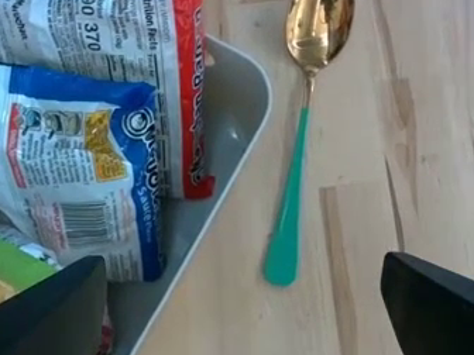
(1) Is the teal-handled spoon located at (319,19) less or more of a hazard to an arm working on the left side of the view than to one on the right?
Solution: less
(2) After the wrist spins the camera 180 degrees about its viewing axis, where does the teal-handled spoon located at (319,19) appear, left or right?
Solution: left
(3) In a y-up frame laid over the photo, is the y component of the offset vector from the teal-handled spoon located at (319,19) toward the green handle located at (281,259) negative or positive?
Solution: negative
(4) Suppose the wrist-camera picture is spun 180 degrees. Of the green handle located at (281,259) or the teal-handled spoon located at (319,19), which ends up closer to the image's top?
Solution: the green handle
